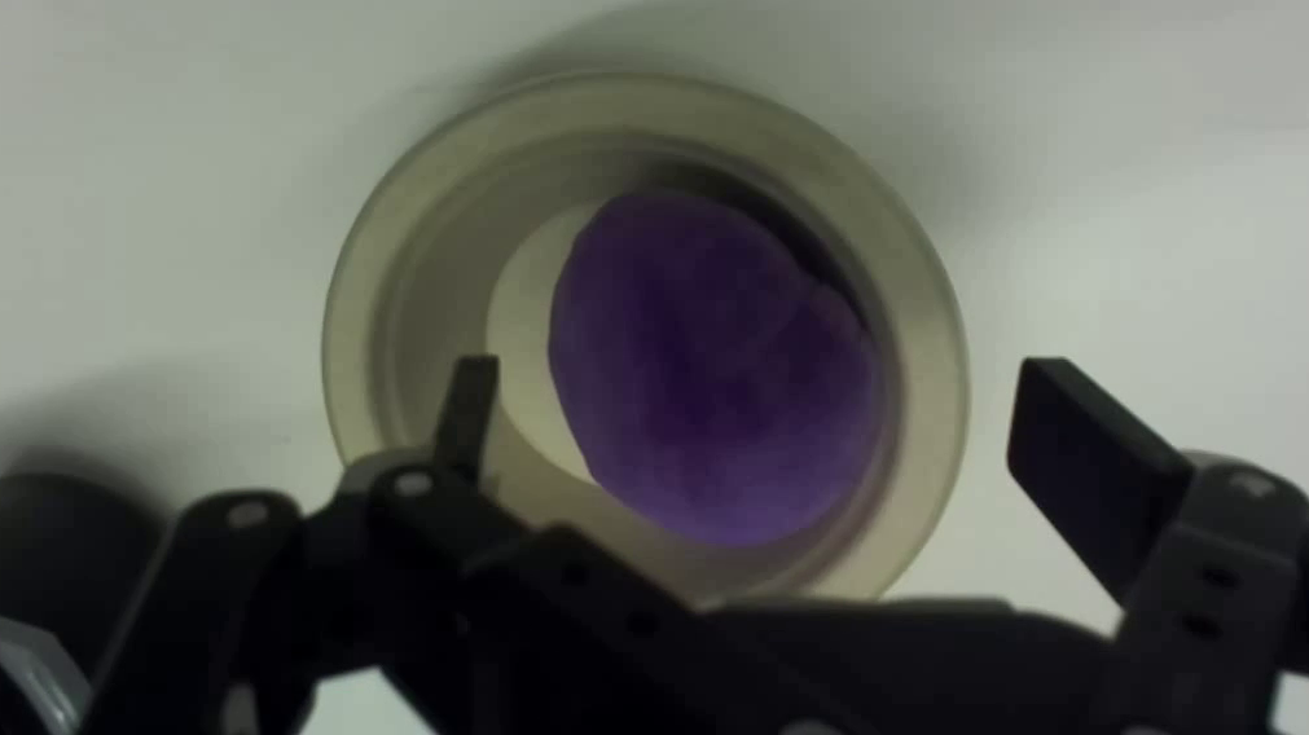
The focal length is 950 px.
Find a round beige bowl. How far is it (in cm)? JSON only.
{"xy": [488, 196], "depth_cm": 23.4}
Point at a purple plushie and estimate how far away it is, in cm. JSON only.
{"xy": [712, 355], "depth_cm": 20.2}
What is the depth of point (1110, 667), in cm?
7.8
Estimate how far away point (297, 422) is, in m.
0.298
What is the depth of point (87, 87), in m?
0.279
